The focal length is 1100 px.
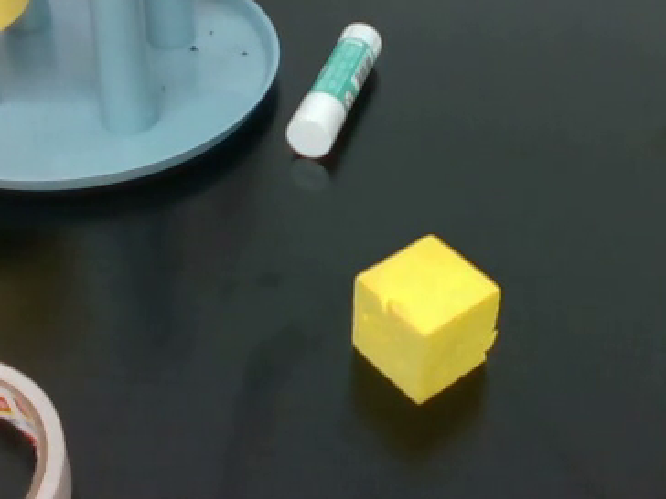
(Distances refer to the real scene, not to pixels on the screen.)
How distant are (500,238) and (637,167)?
3.48 inches

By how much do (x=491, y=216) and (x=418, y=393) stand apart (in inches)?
4.51

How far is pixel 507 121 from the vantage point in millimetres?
538

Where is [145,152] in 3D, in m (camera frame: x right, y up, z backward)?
(-0.086, 0.045, -0.507)

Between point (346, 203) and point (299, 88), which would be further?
point (299, 88)

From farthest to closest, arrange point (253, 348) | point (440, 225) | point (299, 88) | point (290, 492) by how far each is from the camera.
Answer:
1. point (299, 88)
2. point (440, 225)
3. point (253, 348)
4. point (290, 492)

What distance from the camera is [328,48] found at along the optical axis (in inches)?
22.92

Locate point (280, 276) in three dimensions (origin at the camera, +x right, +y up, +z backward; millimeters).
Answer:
(-21, -11, -451)

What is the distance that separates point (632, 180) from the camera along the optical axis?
507 millimetres

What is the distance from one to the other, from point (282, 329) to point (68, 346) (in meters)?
0.08

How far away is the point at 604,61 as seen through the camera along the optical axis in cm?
58.3

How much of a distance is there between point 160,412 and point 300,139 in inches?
6.43

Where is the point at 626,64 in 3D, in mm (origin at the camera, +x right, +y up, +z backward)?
(155, 98, -581)

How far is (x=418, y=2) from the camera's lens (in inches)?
24.46

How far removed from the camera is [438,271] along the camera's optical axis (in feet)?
1.31

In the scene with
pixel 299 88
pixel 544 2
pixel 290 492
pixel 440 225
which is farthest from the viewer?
pixel 544 2

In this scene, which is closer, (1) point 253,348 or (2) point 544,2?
(1) point 253,348

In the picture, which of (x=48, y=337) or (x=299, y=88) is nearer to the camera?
(x=48, y=337)

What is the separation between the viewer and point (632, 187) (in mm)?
503

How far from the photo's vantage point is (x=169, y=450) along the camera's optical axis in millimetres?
384

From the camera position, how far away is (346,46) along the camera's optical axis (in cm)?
54.7

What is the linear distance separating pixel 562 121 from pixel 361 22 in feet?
0.44
